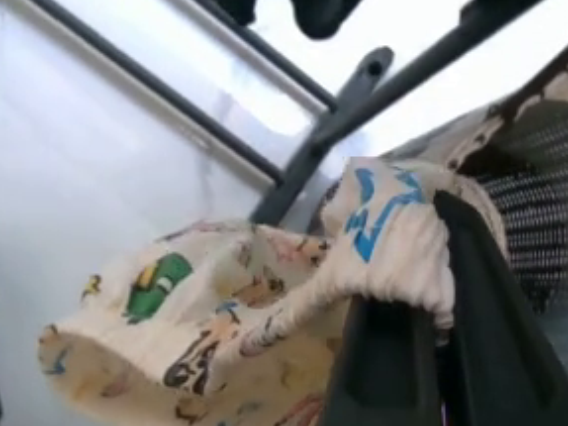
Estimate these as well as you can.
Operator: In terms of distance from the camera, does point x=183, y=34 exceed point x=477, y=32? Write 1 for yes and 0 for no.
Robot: 1
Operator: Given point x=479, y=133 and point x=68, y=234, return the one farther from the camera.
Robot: point x=68, y=234
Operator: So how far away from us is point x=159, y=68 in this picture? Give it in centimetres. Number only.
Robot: 90.7
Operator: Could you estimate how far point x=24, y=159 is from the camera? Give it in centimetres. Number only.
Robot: 84.7
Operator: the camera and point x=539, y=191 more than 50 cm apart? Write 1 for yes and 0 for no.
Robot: 1
